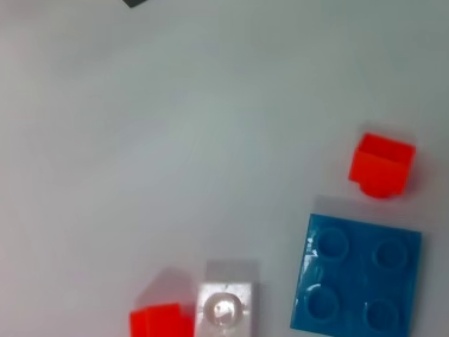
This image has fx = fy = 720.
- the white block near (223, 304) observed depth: 19.7 cm
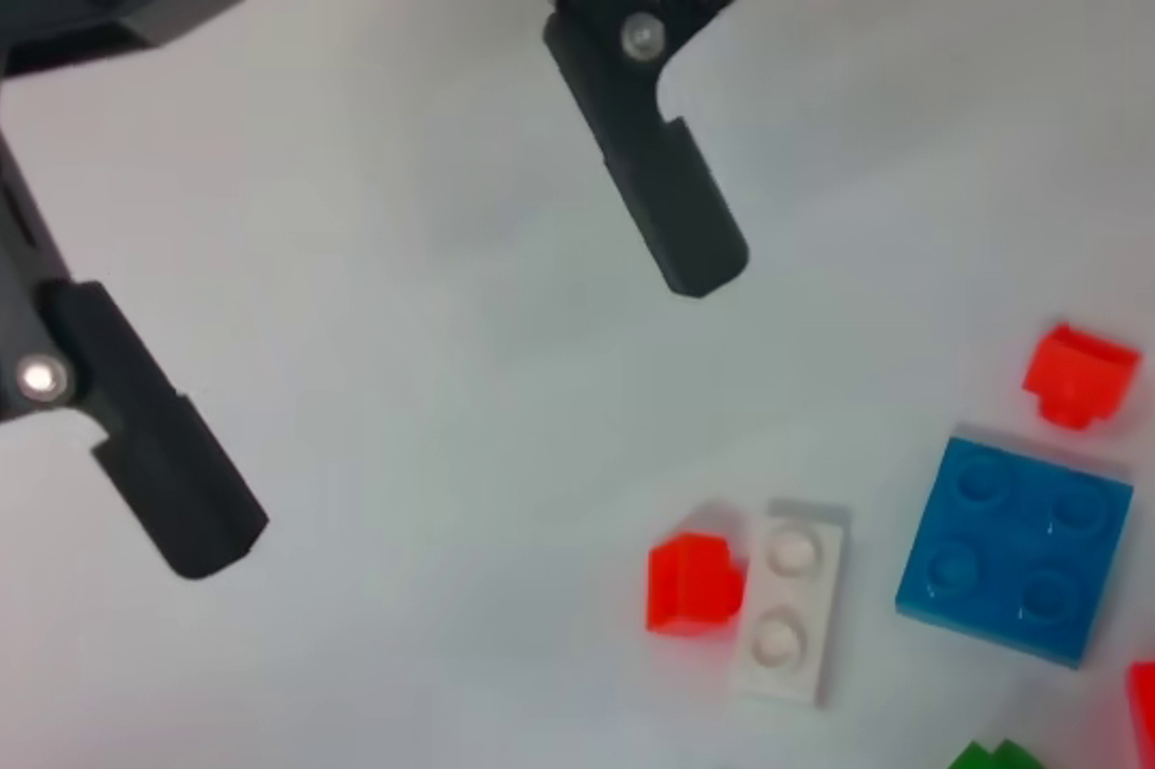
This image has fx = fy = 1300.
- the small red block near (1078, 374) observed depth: 22.0 cm
